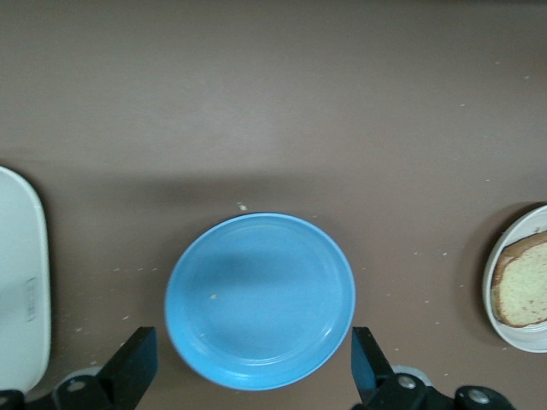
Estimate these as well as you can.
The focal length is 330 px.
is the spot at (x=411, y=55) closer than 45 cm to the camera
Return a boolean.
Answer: True
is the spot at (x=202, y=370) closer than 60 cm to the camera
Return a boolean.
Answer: True
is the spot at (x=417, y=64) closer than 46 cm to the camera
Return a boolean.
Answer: True
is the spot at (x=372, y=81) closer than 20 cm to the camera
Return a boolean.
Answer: False
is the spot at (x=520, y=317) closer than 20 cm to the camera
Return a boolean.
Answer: False
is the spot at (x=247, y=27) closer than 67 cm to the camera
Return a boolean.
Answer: True
